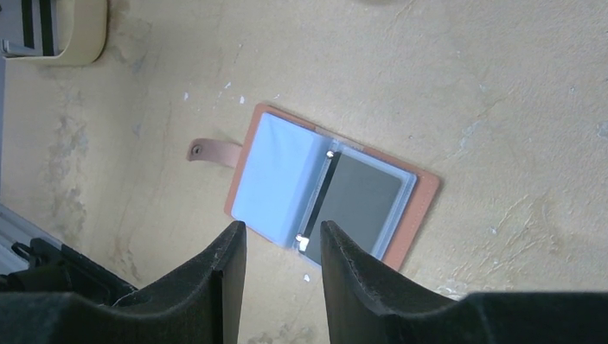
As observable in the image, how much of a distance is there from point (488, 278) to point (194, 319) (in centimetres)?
22.6

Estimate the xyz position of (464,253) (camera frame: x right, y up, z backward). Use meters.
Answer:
(0.104, -0.053, -0.246)

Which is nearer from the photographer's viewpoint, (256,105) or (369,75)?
(369,75)

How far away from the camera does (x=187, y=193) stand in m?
0.372

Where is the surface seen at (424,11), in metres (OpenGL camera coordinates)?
(0.079, 0.106, -0.256)

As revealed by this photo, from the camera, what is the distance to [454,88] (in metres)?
0.248

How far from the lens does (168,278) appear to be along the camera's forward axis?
0.086m

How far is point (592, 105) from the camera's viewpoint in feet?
0.698

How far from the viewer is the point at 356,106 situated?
11.06 inches

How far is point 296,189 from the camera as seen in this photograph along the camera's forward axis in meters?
0.295

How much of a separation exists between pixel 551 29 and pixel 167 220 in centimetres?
35.6

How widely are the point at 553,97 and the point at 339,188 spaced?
14.0cm

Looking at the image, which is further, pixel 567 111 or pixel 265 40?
pixel 265 40

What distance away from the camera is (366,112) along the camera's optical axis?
0.277 metres

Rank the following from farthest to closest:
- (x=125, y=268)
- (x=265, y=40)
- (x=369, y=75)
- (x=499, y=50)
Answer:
1. (x=125, y=268)
2. (x=265, y=40)
3. (x=369, y=75)
4. (x=499, y=50)

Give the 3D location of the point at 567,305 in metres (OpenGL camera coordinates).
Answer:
(0.024, -0.012, -0.034)

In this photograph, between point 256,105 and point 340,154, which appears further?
point 256,105

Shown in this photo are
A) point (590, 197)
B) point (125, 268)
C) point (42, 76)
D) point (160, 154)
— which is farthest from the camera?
point (42, 76)

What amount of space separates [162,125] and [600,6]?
0.356 meters

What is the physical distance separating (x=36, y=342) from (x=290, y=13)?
0.312 m

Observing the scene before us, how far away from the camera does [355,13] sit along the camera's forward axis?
280mm

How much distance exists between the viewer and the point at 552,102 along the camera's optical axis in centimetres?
22.2

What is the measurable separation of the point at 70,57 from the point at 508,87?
43.1 cm
